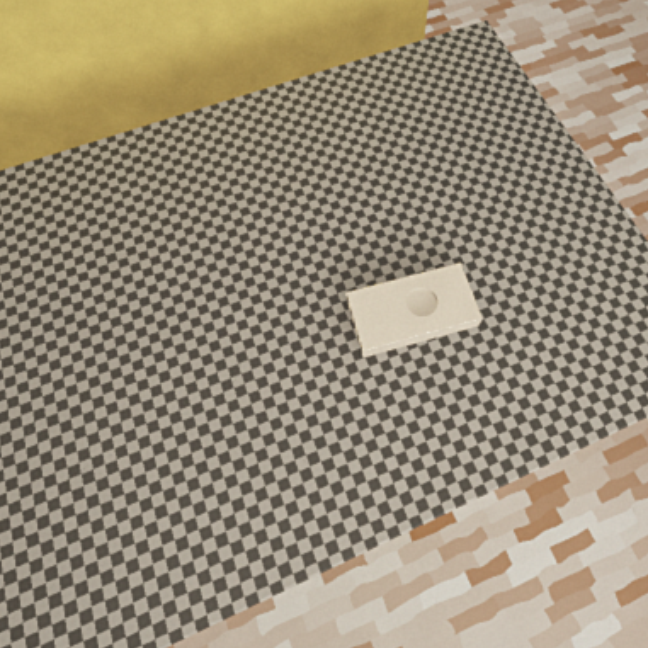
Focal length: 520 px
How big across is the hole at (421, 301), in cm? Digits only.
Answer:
3.0
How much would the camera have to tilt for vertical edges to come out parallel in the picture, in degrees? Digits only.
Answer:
70
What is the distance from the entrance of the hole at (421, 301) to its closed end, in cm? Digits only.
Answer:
0.6
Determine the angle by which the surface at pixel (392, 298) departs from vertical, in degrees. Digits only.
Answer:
90
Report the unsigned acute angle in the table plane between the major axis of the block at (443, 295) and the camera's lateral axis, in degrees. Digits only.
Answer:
14
